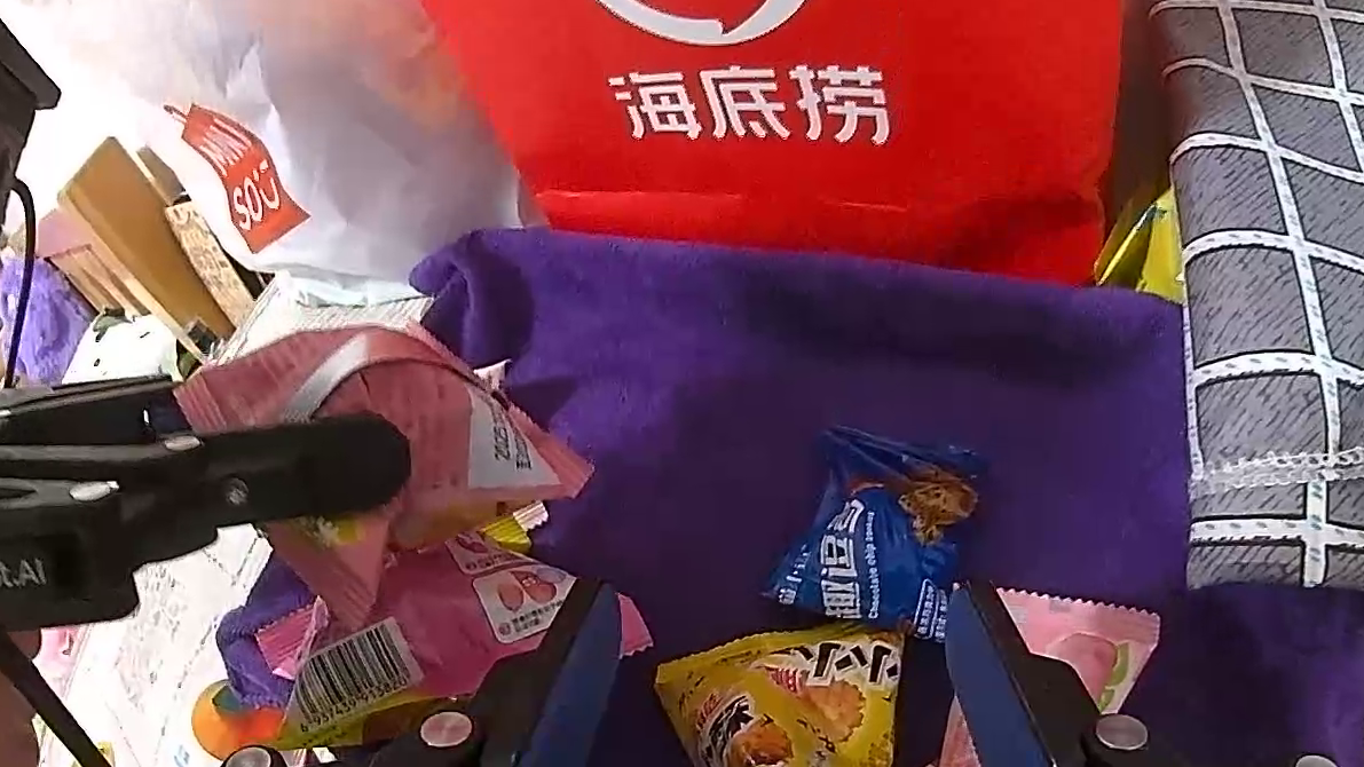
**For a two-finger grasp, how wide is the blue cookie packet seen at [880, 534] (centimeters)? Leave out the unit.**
4.2

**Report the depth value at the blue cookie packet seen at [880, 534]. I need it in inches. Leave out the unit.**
7.4

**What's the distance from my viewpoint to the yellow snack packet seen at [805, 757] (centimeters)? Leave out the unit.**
12.9

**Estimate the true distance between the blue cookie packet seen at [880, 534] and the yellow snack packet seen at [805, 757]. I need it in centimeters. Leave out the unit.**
7.2

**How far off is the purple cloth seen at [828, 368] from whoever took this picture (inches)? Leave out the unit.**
9.6

